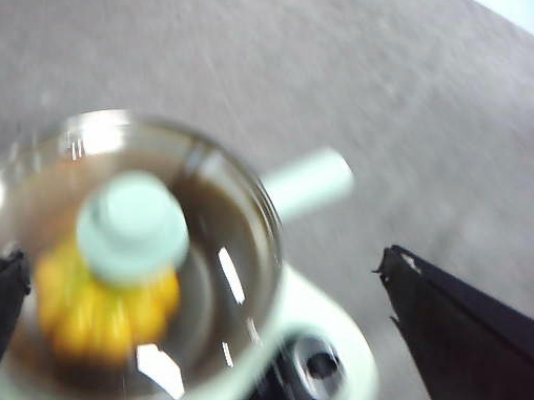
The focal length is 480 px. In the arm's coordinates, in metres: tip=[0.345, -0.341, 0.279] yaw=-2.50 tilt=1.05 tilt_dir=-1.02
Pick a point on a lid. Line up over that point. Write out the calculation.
Lid: pixel (143, 227)
Where the gripper would land: (171, 376)
Offset right in the picture ≈ -0.018 m
Offset up in the picture ≈ 0.044 m
Picture right, in the arm's axes = (cos(yaw), sin(yaw)) = (cos(-2.50), sin(-2.50)) = (-0.801, -0.598)
Picture up, in the arm's axes = (-sin(yaw), cos(yaw)) = (0.598, -0.801)
Move = offset right * picture right + offset up * picture up = -0.018 * (-0.801, -0.598) + 0.044 * (0.598, -0.801) = (0.041, -0.024) m
New position = tip + move = (0.345, -0.341) + (0.041, -0.024) = (0.386, -0.365) m
Length of the move = sqrt(0.041^2 + (-0.024)^2) = 0.048 m
Already lined up (within 0.02 m)? 0.048 >= 0.02, so no
